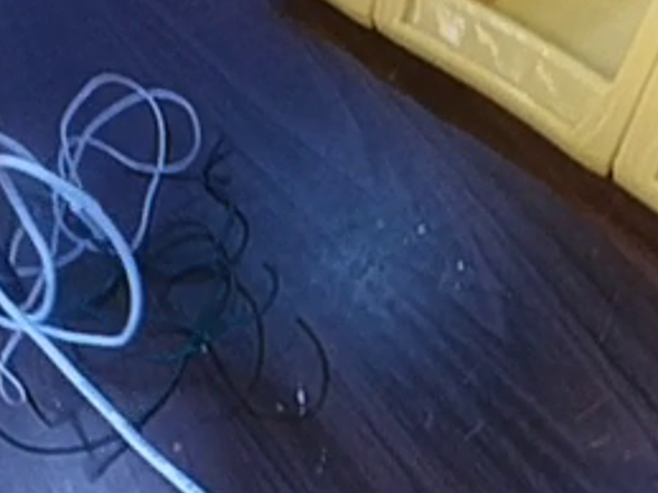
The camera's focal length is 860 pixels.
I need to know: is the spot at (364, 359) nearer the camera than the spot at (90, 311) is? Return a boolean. true
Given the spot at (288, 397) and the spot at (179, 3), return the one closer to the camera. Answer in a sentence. Of the spot at (288, 397) and the spot at (179, 3), the one in front from the camera's view is the spot at (288, 397).
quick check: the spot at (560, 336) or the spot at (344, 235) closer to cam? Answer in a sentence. Checking the spot at (560, 336) against the spot at (344, 235), the one with less depth is the spot at (560, 336).
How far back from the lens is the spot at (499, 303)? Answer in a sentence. The distance from the camera to the spot at (499, 303) comes out to 292 millimeters.
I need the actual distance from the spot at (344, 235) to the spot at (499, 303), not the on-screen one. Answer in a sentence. The distance from the spot at (344, 235) to the spot at (499, 303) is 67 millimeters.
